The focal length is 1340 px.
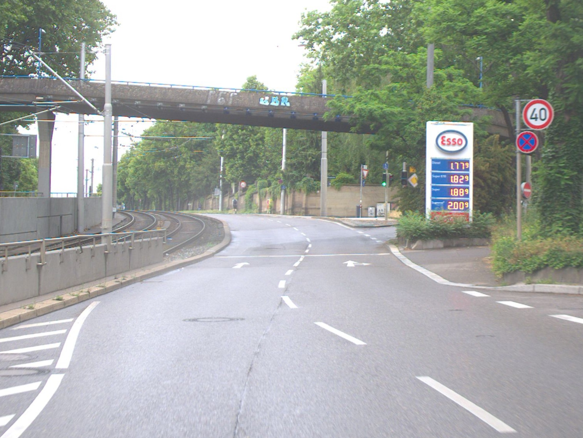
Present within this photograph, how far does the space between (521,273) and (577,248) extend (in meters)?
1.17

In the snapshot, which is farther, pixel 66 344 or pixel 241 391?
pixel 66 344

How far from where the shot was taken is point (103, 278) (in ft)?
88.3

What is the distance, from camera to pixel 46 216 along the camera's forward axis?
58172 mm

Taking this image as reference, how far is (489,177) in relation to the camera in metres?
52.6

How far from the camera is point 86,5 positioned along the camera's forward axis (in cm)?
7786

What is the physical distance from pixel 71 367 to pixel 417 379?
345 cm

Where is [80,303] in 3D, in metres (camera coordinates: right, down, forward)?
(-3.44, 1.37, 21.76)

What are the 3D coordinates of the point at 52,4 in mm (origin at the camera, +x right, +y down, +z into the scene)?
(-13622, -12110, 75831)

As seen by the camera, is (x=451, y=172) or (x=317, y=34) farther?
(x=317, y=34)

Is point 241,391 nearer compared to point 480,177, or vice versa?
point 241,391

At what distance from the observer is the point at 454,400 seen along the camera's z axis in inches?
419

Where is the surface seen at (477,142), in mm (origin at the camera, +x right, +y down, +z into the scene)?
(7101, -2876, 50882)

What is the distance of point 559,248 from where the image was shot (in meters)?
24.8

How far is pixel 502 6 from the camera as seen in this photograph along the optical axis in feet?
122

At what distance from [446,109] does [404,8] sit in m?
17.3

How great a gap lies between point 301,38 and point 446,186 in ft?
52.5

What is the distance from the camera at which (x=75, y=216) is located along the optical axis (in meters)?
65.8

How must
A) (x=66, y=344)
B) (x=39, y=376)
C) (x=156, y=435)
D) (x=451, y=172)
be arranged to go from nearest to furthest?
(x=156, y=435) < (x=39, y=376) < (x=66, y=344) < (x=451, y=172)

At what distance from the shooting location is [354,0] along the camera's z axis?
6533 cm

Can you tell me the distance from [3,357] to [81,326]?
3.92m

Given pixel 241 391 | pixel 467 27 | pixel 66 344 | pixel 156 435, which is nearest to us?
pixel 156 435

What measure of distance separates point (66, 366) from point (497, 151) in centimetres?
4183
